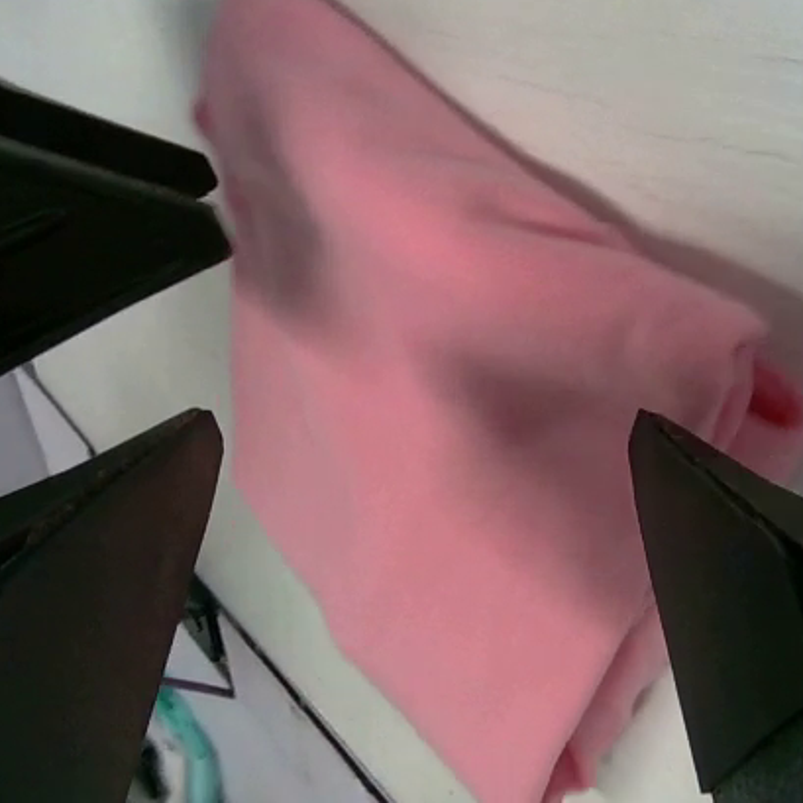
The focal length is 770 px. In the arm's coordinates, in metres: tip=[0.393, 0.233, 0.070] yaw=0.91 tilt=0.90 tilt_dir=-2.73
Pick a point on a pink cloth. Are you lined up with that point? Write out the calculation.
Pink cloth: pixel (452, 342)
Spot straight below the gripper: (546, 367)
Error right in the picture ~ -0.027 m
Error up in the picture ~ -0.003 m
Picture right, in the arm's axes = (cos(yaw), sin(yaw)) = (cos(0.91), sin(0.91)) = (0.614, 0.790)
Picture up, in the arm's axes = (-sin(yaw), cos(yaw)) = (-0.790, 0.614)
Move = error right * picture right + error up * picture up = -0.027 * (0.614, 0.790) + (-0.003) * (-0.790, 0.614) = (-0.014, -0.023) m
Target = tip + move = (0.393, 0.233) + (-0.014, -0.023) = (0.379, 0.210) m
Length of the move = sqrt((-0.014)**2 + (-0.023)**2) = 0.027 m
Lined up (within 0.02 m)? 0.027 >= 0.02, so no
